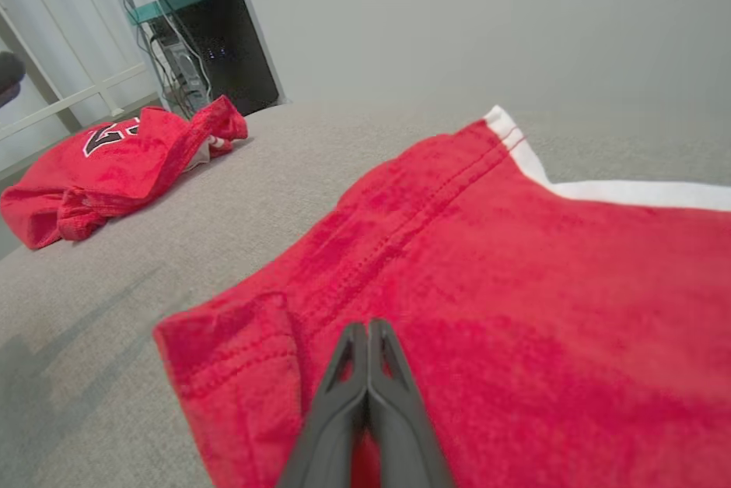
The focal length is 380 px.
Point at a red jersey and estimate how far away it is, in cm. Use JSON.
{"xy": [98, 173], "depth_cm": 34.2}
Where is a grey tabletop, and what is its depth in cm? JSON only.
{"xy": [59, 338], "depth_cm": 22.1}
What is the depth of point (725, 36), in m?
0.389
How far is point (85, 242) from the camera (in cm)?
30.9
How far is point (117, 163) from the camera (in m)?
0.347
